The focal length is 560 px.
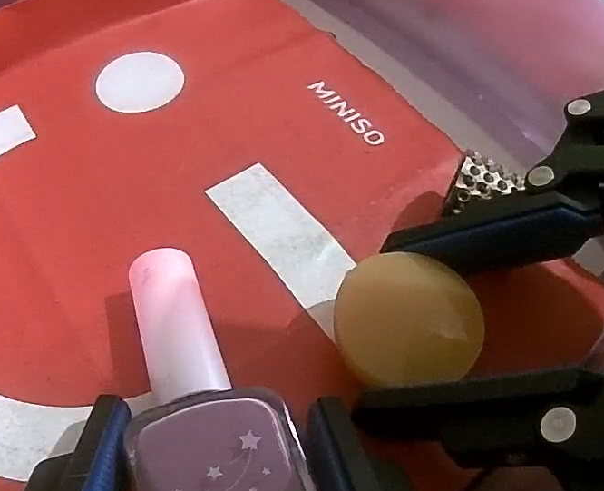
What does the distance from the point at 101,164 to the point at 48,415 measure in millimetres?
83

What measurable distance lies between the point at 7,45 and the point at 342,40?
0.136 metres

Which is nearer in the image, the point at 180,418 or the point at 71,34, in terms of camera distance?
the point at 180,418

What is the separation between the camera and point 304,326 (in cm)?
14.5

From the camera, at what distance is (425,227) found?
14.3 centimetres

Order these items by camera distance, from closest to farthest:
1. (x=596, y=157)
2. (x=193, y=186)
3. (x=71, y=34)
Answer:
(x=596, y=157)
(x=193, y=186)
(x=71, y=34)

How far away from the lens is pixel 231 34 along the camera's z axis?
0.212m

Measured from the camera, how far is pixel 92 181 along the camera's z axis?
0.538 feet

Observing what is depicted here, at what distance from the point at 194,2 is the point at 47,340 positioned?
0.157 meters

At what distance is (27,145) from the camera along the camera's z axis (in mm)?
168

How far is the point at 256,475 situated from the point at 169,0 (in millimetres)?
190

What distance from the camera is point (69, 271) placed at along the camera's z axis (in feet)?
0.473

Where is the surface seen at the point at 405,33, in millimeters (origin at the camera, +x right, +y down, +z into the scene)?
(47, -92, 230)

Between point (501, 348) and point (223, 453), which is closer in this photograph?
point (223, 453)

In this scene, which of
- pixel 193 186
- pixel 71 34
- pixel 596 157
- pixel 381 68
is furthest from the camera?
pixel 381 68

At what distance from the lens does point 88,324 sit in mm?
136

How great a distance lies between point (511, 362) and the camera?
0.144 meters

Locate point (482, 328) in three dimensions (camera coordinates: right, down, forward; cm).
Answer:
(4.4, 2.0, 13.1)

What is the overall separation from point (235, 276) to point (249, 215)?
0.021m

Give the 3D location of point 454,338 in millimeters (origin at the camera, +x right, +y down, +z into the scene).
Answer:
(37, 22, 129)

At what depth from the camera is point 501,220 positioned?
130 millimetres

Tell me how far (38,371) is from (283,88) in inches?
5.05

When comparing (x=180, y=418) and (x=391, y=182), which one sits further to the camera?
(x=391, y=182)
